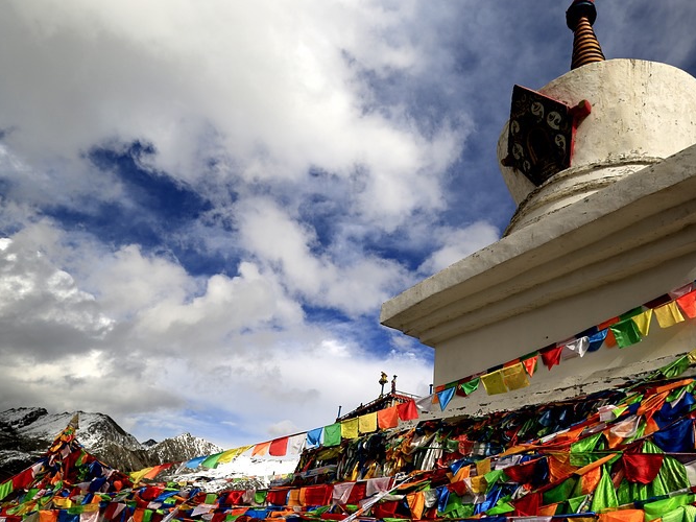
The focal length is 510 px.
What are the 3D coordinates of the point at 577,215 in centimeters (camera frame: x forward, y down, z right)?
(428, -38, 195)

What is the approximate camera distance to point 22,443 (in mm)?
8328

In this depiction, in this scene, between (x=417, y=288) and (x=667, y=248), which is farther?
(x=417, y=288)

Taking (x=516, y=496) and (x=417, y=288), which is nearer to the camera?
(x=516, y=496)

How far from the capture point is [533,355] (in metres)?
4.23

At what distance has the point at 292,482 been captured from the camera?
6.27m

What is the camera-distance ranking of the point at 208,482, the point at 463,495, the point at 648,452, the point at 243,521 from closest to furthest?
1. the point at 648,452
2. the point at 463,495
3. the point at 243,521
4. the point at 208,482

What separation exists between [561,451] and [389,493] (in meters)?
1.10

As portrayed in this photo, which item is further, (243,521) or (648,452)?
(243,521)

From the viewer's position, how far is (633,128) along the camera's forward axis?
591cm

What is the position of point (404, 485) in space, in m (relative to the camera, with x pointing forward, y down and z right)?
(3.29, 1.49, 0.38)

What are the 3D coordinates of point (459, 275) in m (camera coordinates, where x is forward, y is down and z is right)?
(5.19, 0.15, 1.15)

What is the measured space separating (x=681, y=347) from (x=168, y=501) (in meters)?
4.49

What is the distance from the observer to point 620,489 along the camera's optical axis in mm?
2360

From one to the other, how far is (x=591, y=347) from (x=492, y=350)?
1.40 metres

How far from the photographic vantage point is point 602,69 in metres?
6.29

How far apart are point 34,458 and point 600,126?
9.09 meters

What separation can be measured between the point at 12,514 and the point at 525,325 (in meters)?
4.99

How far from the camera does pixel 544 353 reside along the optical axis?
409cm

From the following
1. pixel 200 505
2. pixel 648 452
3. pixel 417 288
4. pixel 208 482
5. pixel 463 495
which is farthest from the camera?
pixel 208 482

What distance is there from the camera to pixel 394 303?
19.3 feet

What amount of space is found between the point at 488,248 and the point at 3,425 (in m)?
9.33

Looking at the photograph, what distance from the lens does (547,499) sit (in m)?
2.52
